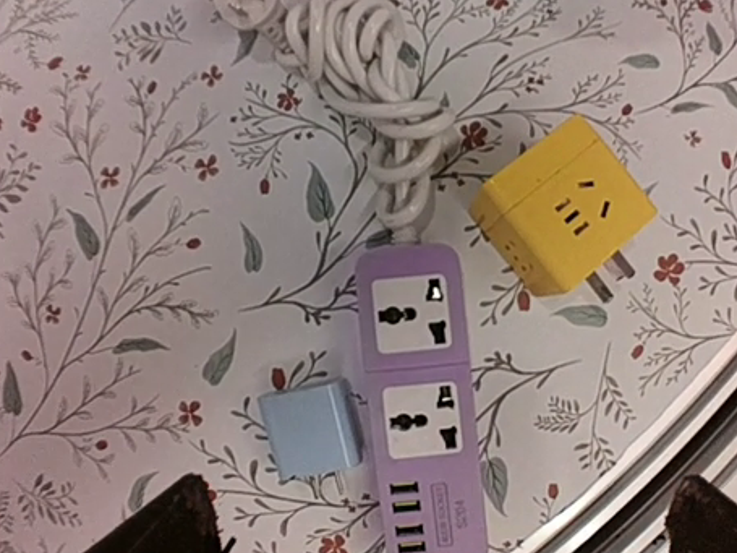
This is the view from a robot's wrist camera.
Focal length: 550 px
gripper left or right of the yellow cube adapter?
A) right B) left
B
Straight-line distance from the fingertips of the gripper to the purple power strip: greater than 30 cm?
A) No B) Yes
A
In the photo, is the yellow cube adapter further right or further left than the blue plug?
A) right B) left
A
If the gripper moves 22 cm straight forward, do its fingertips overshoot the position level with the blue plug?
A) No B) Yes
B
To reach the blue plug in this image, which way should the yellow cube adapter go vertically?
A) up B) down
B
